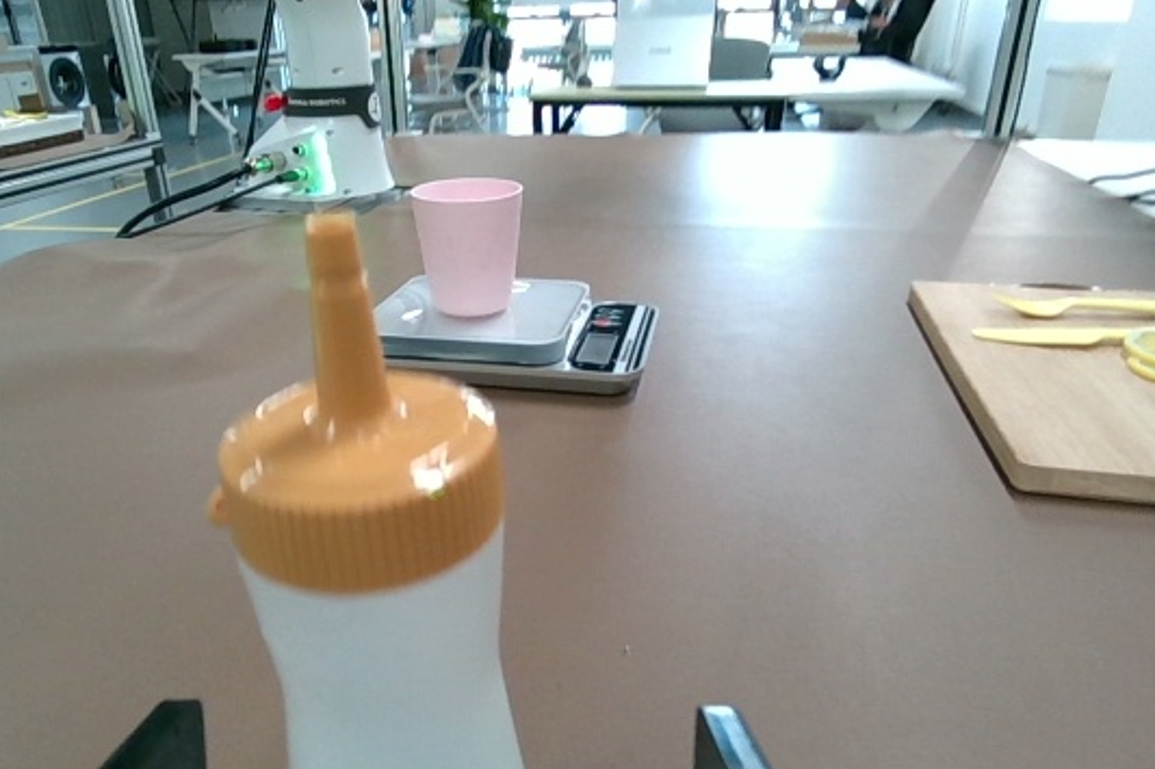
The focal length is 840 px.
Towing the cup and the orange cap at <360, 479> away from the lens together, is the cup the trailing one?
A. no
B. yes
A. no

Does reaching the cup with the camera take a longer move than reaching the orange cap at <360, 479>?
A. no
B. yes
B. yes

If the robot must leave behind whichever item appears nearer the bottom of the photo, which of the cup or the orange cap at <360, 479> does it take?
A. the orange cap
B. the cup
B. the cup

